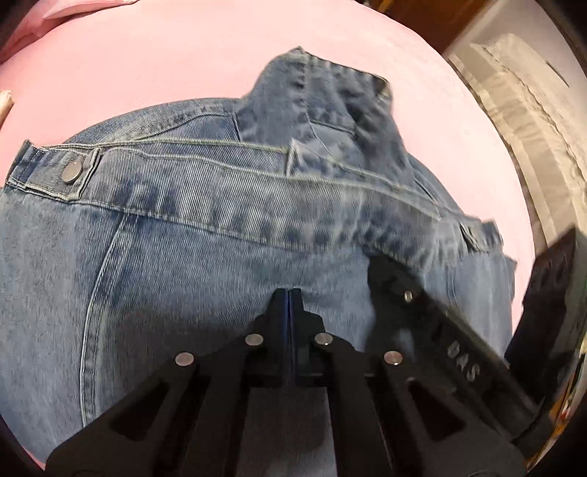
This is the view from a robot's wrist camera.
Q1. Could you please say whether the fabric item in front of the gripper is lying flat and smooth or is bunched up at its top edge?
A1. It is bunched up at its top edge.

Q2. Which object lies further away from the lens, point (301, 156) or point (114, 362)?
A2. The more distant is point (301, 156).

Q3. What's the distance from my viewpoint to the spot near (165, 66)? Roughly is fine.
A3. 13 centimetres.

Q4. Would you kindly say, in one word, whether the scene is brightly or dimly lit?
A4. Brightly

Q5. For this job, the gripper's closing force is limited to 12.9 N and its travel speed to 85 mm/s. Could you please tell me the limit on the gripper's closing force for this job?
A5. 12.9 N

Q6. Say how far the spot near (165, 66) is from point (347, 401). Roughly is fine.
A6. Looks like 24 centimetres.

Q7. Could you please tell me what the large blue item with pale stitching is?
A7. A denim garment

